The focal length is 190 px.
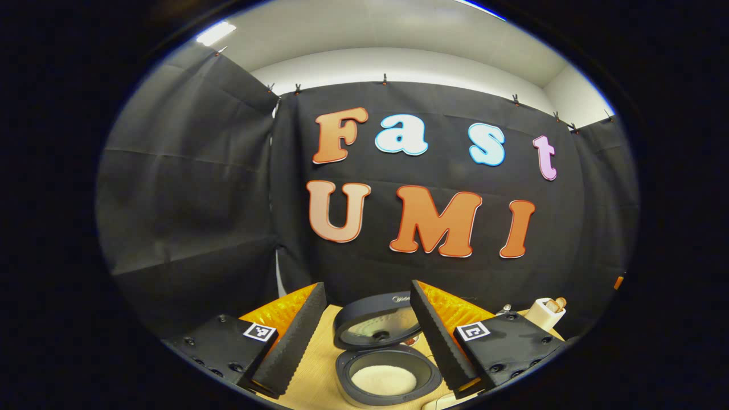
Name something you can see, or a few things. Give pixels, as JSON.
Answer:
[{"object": "rice cooker", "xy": [387, 369]}]

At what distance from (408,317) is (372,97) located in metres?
1.04

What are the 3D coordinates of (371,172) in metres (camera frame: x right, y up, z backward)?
(0.028, 0.177, -0.799)

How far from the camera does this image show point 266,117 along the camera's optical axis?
85.8 cm

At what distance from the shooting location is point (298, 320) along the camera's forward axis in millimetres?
86

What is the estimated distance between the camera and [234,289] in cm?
57.6

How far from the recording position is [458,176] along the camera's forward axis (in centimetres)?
67.9

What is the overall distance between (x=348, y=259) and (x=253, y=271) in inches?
19.64

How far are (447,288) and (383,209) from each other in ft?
1.69

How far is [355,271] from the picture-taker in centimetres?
85.1

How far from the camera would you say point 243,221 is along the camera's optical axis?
0.71m

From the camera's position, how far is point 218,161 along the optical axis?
0.55 metres

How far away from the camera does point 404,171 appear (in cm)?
75.3

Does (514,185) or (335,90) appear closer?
(514,185)

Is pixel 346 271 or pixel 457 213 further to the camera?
pixel 346 271

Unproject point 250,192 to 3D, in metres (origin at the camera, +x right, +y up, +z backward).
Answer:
(-0.572, 0.085, -0.777)

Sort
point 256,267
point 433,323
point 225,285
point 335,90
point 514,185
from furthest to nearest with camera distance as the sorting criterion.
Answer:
point 335,90
point 256,267
point 514,185
point 225,285
point 433,323

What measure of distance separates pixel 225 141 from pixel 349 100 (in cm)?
67.8
